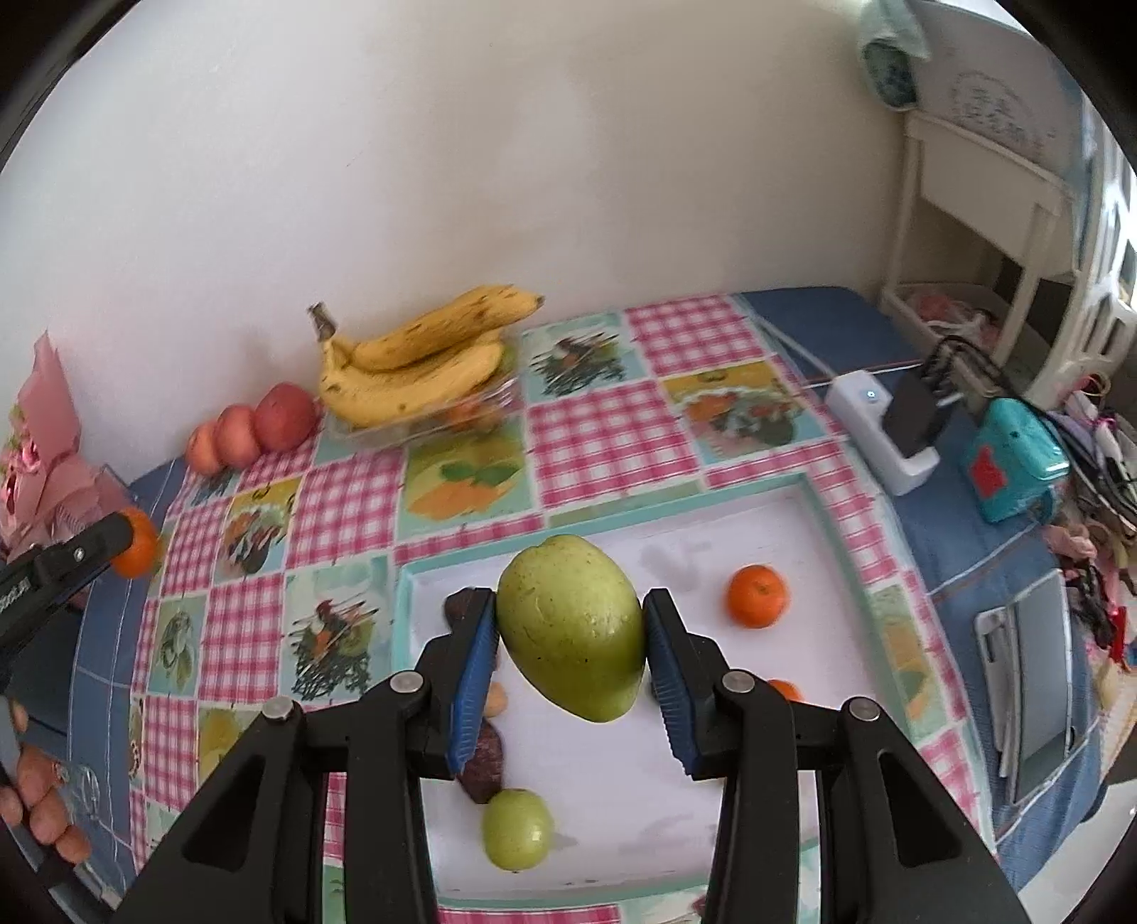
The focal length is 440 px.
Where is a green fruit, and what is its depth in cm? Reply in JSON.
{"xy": [570, 617], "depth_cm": 10.2}
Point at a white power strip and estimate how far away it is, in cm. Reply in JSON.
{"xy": [858, 399], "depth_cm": 30.9}
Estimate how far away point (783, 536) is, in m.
0.28
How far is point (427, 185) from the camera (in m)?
0.33
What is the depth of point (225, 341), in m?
0.40
